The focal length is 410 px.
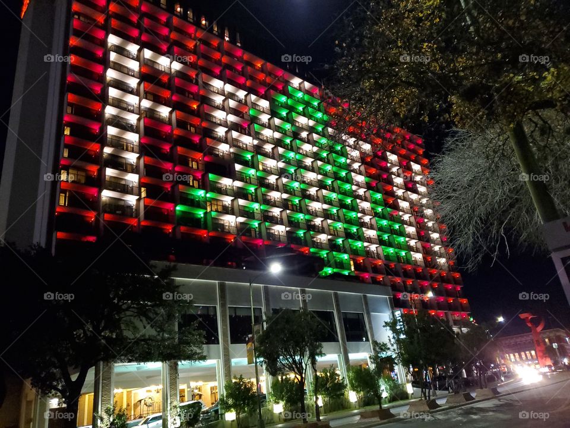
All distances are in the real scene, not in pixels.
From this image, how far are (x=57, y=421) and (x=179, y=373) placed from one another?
1912 cm

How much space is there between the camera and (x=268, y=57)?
79.4 m

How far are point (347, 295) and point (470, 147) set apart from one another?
42863 mm

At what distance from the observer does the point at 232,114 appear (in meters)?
66.1

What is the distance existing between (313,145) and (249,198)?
836 inches

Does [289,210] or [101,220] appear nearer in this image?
[101,220]

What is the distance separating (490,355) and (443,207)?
37943 millimetres

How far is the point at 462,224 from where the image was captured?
970 centimetres

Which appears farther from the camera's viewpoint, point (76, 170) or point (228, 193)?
point (228, 193)

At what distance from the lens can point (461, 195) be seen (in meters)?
9.45

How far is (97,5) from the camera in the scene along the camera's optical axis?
5766cm

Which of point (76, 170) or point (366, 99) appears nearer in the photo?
point (366, 99)

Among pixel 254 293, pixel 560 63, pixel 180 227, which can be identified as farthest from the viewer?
pixel 180 227

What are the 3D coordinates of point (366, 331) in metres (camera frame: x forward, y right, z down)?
(50.75, 10.17, 14.61)

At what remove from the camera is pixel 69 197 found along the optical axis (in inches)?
1822

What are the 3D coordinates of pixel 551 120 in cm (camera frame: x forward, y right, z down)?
(871, 570, -200)

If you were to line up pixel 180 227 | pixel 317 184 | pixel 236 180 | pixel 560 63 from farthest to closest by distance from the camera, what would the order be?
1. pixel 317 184
2. pixel 236 180
3. pixel 180 227
4. pixel 560 63

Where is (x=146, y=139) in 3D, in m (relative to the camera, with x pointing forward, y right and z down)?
(53.84, -18.25, -9.85)

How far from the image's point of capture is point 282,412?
31047 millimetres

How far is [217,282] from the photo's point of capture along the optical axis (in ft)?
132

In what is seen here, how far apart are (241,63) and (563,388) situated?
213 feet

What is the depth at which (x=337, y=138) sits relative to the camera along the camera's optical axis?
6.84 metres

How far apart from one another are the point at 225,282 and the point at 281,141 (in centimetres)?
3850
